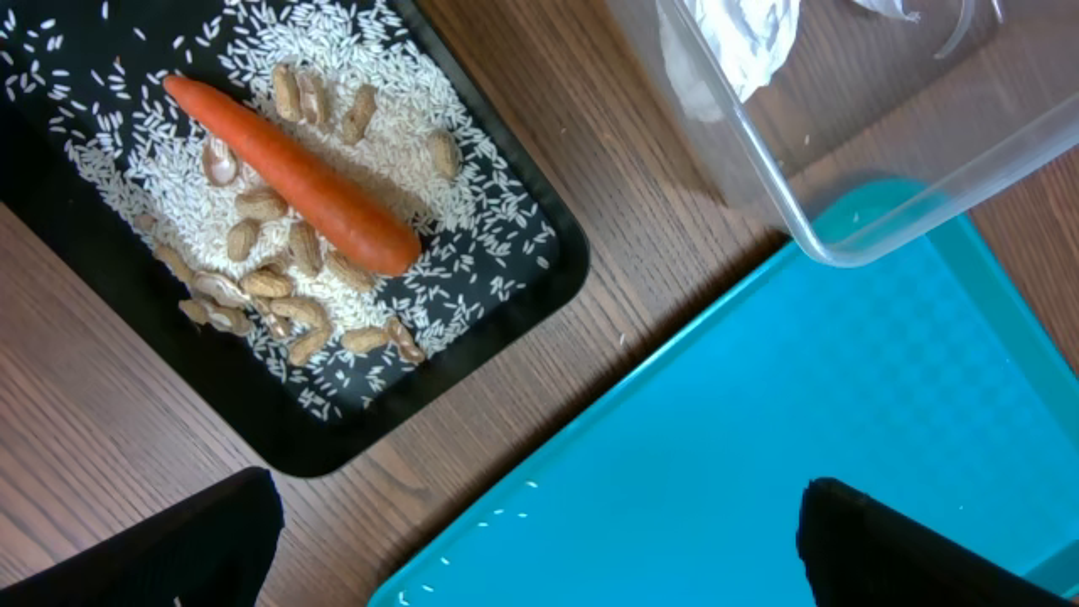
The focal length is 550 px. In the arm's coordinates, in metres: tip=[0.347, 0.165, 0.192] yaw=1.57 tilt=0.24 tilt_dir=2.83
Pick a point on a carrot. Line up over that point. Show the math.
Carrot: pixel (358, 225)
Where the gripper would land: (511, 284)
Gap right in the image: about -0.070 m
Gap up in the image: about 0.033 m
Image right, in the arm's axes = (cos(yaw), sin(yaw)) = (cos(1.57), sin(1.57)) = (0.001, 1.000)
Image up, in the arm's axes = (-sin(yaw), cos(yaw)) = (-1.000, 0.001)
Move = gap right * image right + gap up * image up = -0.070 * (0.001, 1.000) + 0.033 * (-1.000, 0.001) = (-0.033, -0.070) m
New position = tip + move = (0.347, 0.165) + (-0.033, -0.070) = (0.314, 0.095) m
Length of the move = sqrt((-0.033)^2 + (-0.070)^2) = 0.077 m
Already lined up (within 0.02 m)? 0.077 >= 0.02, so no
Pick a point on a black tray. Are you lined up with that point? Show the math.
Black tray: pixel (305, 445)
Where the gripper would land: (511, 284)
Gap right in the image: about -0.107 m
Gap up in the image: about -0.083 m
Image right, in the arm's axes = (cos(yaw), sin(yaw)) = (cos(1.57), sin(1.57)) = (0.001, 1.000)
Image up, in the arm's axes = (-sin(yaw), cos(yaw)) = (-1.000, 0.001)
Move = gap right * image right + gap up * image up = -0.107 * (0.001, 1.000) + (-0.083) * (-1.000, 0.001) = (0.083, -0.107) m
New position = tip + move = (0.347, 0.165) + (0.083, -0.107) = (0.430, 0.058) m
Length of the move = sqrt(0.083^2 + (-0.107)^2) = 0.135 m
Lined up (within 0.02 m)? 0.135 >= 0.02, so no
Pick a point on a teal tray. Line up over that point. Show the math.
Teal tray: pixel (874, 376)
Where the gripper would land: (511, 284)
Gap right in the image: about 0.206 m
Gap up in the image: about -0.053 m
Image right, in the arm's axes = (cos(yaw), sin(yaw)) = (cos(1.57), sin(1.57)) = (0.001, 1.000)
Image up, in the arm's axes = (-sin(yaw), cos(yaw)) = (-1.000, 0.001)
Move = gap right * image right + gap up * image up = 0.206 * (0.001, 1.000) + (-0.053) * (-1.000, 0.001) = (0.053, 0.206) m
New position = tip + move = (0.347, 0.165) + (0.053, 0.206) = (0.400, 0.371) m
Length of the move = sqrt(0.053^2 + 0.206^2) = 0.213 m
Already lined up (within 0.02 m)? 0.213 >= 0.02, so no
